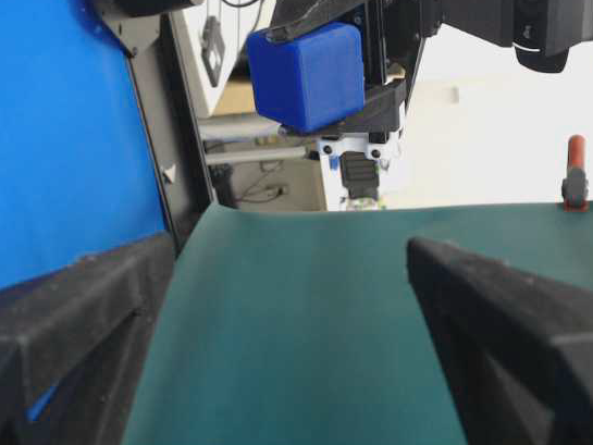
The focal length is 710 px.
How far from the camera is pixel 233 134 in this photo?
260.4 cm

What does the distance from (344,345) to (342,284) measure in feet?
0.363

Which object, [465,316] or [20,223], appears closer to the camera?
[465,316]

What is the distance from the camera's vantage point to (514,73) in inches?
147.84

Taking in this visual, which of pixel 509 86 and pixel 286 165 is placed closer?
pixel 286 165

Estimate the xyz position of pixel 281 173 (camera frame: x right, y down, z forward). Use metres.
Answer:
(-0.069, -0.224, 3.234)

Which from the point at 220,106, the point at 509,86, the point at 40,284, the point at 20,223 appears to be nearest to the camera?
the point at 40,284

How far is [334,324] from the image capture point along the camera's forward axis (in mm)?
778

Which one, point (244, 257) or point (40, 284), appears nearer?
point (40, 284)

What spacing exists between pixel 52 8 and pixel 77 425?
0.591 metres

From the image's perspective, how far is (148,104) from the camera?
830mm

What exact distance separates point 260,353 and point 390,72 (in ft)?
1.383

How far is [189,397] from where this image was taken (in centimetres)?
69.4

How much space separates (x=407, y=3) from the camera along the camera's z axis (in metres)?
0.383

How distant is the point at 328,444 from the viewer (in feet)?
2.082

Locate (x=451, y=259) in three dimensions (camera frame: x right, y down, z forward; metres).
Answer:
(0.029, 0.007, 0.131)

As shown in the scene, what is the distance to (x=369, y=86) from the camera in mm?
382

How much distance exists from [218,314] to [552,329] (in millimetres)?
732

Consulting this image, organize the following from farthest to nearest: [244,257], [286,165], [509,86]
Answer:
[509,86] → [286,165] → [244,257]

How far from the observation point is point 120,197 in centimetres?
75.4

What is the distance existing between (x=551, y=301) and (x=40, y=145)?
0.569m

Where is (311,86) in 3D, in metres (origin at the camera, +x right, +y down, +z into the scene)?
(0.007, -0.059, 0.307)

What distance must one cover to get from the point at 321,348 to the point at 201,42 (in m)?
0.629
